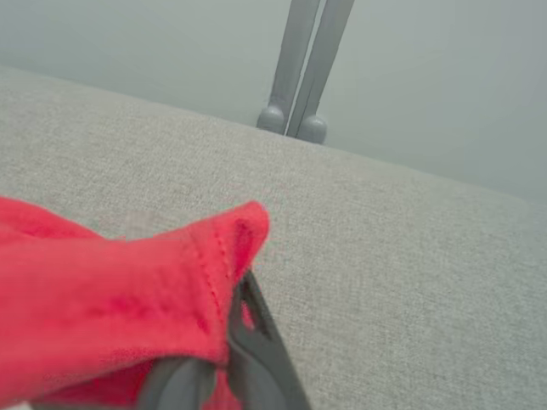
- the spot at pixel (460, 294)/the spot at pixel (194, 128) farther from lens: spot at pixel (194, 128)
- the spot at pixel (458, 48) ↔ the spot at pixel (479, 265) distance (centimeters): 38.2
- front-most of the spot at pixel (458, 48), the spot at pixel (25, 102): spot at pixel (25, 102)
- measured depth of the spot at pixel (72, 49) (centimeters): 64.6
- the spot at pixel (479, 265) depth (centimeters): 29.7
